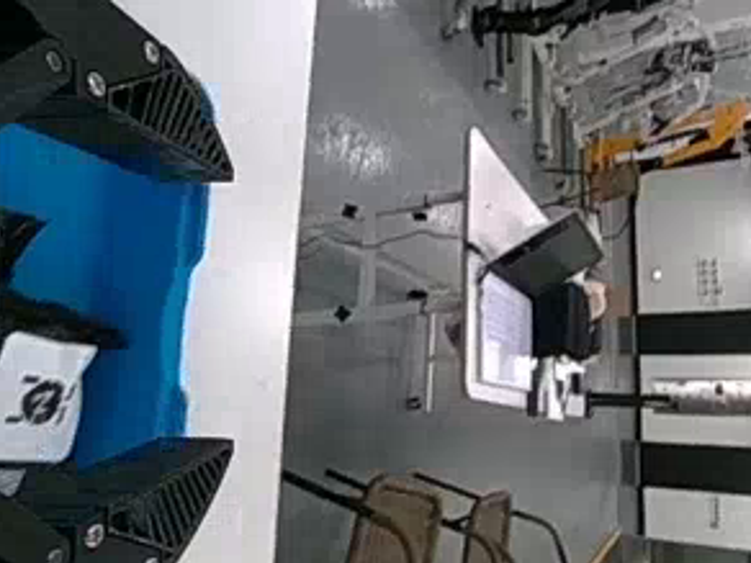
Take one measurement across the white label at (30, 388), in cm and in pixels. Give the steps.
Physical span ≈ 6.8 cm
Edge pixels: (13, 460), (43, 338)
Span in the image = √((43 − 13)² + (460 − 338)²) = 126 px
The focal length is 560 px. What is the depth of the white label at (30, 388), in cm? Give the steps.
Depth = focal length × physical span ÷ span in the image = 560 × 6.8 ÷ 126 = 30.2 cm
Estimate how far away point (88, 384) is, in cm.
34.9
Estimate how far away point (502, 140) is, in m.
3.744
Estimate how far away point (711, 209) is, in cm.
791.1
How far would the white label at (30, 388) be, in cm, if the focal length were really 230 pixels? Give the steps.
Depth = focal length × physical span ÷ span in the image = 230 × 6.8 ÷ 126 = 12.4 cm
